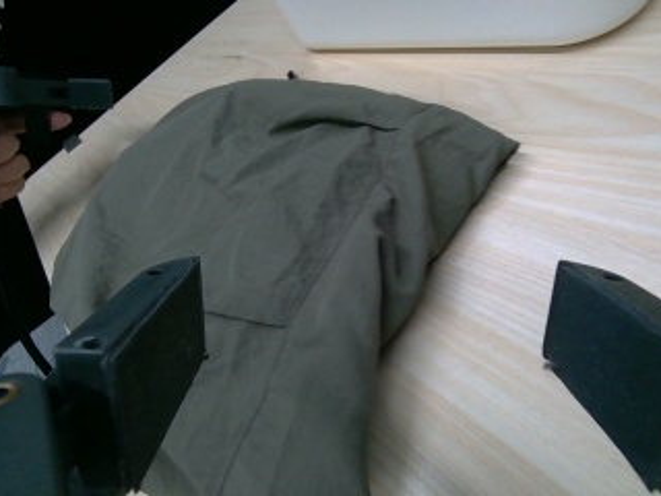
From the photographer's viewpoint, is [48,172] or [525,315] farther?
[48,172]

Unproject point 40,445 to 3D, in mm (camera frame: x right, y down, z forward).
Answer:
(-33, 22, 50)

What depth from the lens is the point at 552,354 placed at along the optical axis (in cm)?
9.3

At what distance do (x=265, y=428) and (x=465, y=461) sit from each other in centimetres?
6.1

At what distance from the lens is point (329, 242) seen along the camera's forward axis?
17.1 cm

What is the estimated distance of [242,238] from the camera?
18.4 cm

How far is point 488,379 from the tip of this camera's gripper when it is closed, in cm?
6.0

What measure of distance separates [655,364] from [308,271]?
0.113 metres

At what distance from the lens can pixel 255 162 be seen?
209mm

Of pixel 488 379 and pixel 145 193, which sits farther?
pixel 145 193

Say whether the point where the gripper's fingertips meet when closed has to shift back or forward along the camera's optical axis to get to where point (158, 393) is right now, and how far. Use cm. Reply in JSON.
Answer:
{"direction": "back", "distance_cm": 3.8}

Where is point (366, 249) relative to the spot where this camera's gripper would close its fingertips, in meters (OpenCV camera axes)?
(0.004, -0.006, 0.042)

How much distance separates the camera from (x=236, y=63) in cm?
45.0

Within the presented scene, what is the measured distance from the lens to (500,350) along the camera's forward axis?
5.65 inches

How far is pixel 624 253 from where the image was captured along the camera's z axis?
14.4 cm

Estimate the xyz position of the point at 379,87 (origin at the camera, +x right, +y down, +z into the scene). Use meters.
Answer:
(0.031, -0.102, 0.285)

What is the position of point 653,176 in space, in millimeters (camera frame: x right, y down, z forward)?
(113, -25, 157)

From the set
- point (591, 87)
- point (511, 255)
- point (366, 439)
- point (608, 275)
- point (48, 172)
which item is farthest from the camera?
point (48, 172)

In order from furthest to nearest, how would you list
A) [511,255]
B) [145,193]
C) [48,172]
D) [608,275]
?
[48,172] > [145,193] > [511,255] > [608,275]

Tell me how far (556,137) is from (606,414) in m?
0.143

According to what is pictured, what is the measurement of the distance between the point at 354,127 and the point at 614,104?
0.358 feet

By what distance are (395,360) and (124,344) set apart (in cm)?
11.1

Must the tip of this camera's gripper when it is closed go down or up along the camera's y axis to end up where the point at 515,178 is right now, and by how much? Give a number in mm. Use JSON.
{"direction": "up", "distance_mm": 35}

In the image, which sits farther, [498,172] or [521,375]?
[498,172]

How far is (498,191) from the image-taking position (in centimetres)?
18.5

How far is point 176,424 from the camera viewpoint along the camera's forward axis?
0.158 m

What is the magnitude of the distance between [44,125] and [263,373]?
35.1 centimetres
